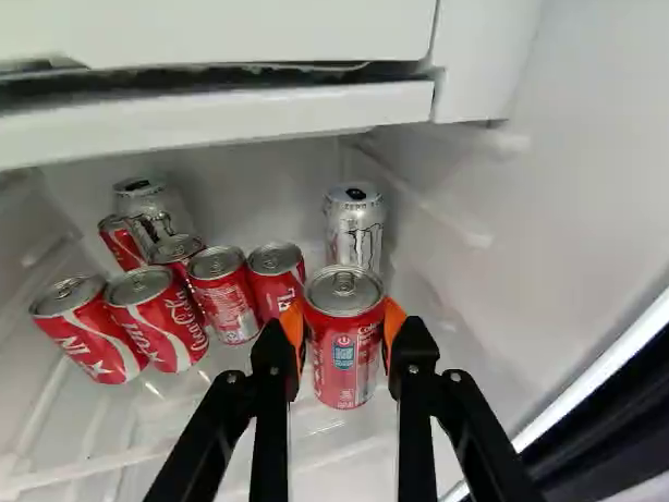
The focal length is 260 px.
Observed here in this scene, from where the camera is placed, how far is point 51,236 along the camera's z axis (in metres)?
0.326

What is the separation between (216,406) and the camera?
107mm

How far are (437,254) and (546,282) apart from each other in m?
0.090

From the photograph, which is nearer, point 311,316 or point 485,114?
point 485,114

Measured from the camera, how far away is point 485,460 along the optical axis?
84mm

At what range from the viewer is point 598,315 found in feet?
0.353

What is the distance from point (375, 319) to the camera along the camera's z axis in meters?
0.163

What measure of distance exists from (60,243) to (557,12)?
0.505m

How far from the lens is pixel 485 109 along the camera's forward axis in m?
0.128

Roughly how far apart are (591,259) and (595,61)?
7.8cm

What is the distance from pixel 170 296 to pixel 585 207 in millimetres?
288

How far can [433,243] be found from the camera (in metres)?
0.217

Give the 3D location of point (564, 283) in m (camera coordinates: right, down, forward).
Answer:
(0.111, 0.016, 0.120)

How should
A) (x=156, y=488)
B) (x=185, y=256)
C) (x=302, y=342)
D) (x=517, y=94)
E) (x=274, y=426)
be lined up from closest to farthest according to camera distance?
(x=156, y=488)
(x=274, y=426)
(x=517, y=94)
(x=302, y=342)
(x=185, y=256)

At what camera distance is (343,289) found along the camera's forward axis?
0.178 metres

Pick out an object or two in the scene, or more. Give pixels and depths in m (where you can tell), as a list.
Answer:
- white ledge (233, 131)
- silver can (355, 234): 0.257 m
- shelf (238, 463)
- red can (345, 378): 0.185 m

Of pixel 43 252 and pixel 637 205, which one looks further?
pixel 43 252

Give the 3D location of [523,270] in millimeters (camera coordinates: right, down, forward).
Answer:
(105, 11, 140)
